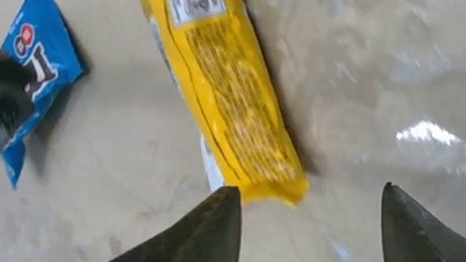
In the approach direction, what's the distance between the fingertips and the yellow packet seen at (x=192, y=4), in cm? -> Approximately 8.5 centimetres
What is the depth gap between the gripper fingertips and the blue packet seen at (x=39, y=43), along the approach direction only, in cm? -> Approximately 15.9 centimetres
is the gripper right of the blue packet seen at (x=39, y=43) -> Yes
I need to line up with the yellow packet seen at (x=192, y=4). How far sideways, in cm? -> 4.5 centimetres to the left
